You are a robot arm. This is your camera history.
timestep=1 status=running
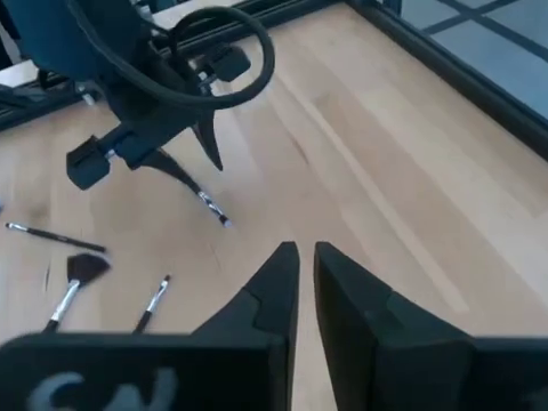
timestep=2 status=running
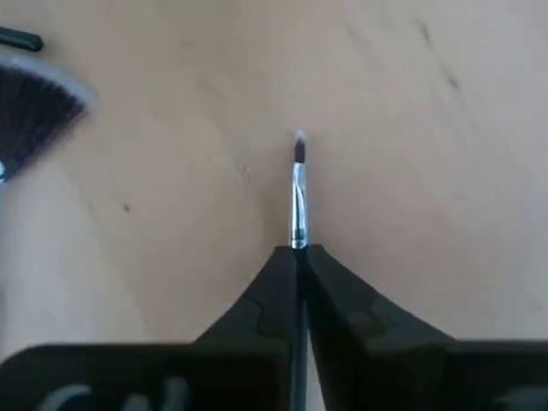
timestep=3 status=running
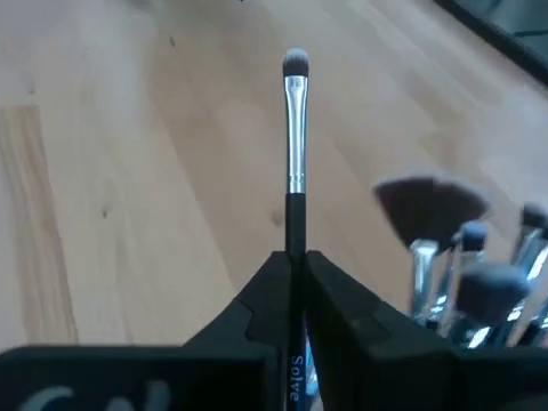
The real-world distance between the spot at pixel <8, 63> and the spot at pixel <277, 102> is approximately 247 millimeters.
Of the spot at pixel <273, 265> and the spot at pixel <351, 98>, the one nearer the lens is the spot at pixel <273, 265>.
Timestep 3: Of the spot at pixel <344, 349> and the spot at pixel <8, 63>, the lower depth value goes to the spot at pixel <344, 349>.
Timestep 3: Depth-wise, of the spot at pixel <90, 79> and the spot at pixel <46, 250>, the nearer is the spot at pixel <46, 250>.
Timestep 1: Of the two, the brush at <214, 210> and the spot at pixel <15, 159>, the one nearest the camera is the brush at <214, 210>.
